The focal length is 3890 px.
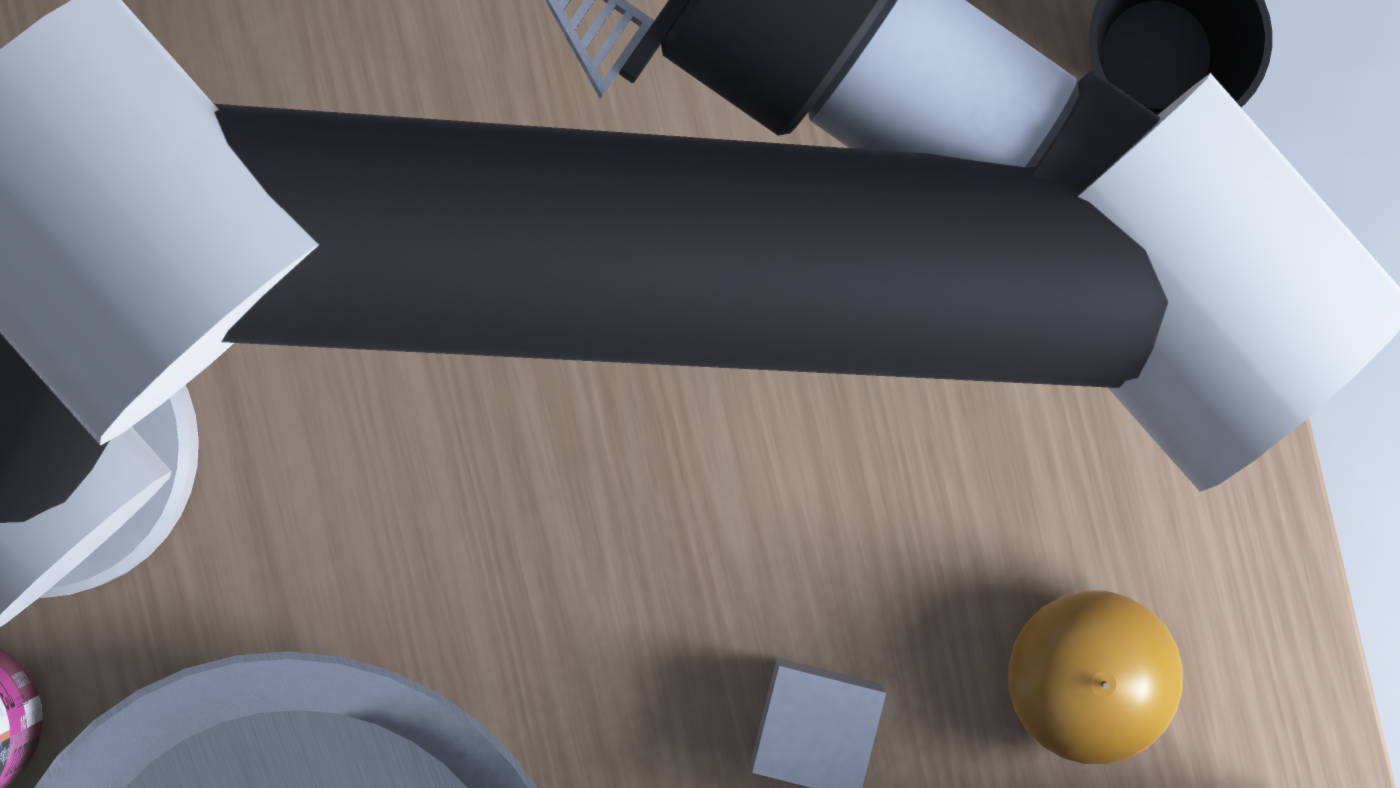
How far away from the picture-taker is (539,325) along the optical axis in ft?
3.851

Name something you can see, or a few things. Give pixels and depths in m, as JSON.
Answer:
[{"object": "cube", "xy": [817, 727], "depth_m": 1.547}]

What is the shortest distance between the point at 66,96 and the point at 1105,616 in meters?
0.570

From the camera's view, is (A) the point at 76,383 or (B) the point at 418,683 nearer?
(A) the point at 76,383

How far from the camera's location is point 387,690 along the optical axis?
1.556m

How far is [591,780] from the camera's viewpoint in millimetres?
1591

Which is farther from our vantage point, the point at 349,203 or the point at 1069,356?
the point at 1069,356

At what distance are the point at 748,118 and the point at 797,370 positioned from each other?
1.251ft

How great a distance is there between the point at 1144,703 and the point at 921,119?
1.245ft

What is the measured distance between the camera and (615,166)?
1.177 m

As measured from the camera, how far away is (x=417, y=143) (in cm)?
116.2

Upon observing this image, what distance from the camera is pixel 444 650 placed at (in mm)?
1591

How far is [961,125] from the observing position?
1.231 m

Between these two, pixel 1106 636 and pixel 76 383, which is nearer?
pixel 76 383

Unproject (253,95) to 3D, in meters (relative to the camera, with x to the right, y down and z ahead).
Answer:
(-0.182, -0.122, 1.589)

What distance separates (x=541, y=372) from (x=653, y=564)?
0.091 meters

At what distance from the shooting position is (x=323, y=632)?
159.1 cm

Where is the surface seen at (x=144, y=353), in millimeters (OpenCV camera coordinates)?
(-159, -12, 1113)
